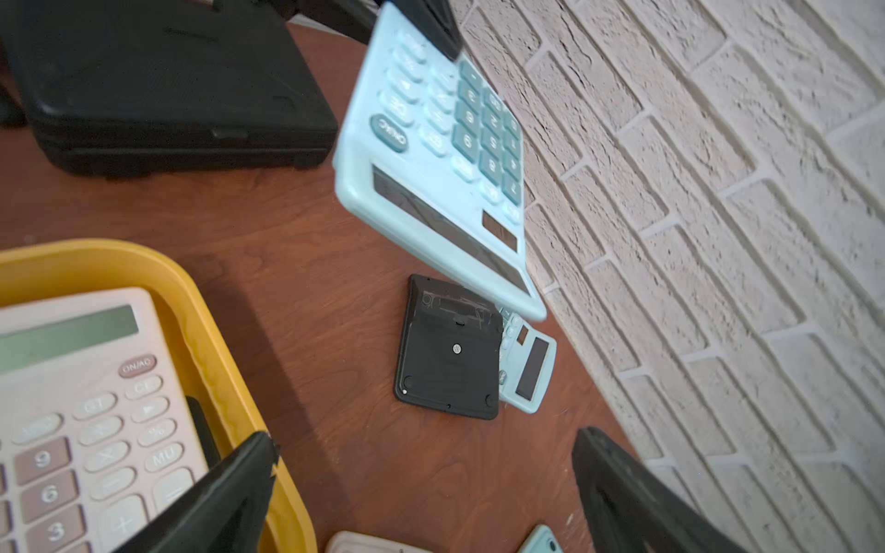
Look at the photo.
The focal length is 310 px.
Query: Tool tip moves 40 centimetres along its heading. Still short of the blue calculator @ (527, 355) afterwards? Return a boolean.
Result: False
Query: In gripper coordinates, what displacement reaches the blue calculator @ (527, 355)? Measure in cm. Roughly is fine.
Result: Right by 13 centimetres, down by 19 centimetres, forward by 26 centimetres.
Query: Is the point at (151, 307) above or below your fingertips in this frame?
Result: Above.
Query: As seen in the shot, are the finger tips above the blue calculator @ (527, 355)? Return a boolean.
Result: False.
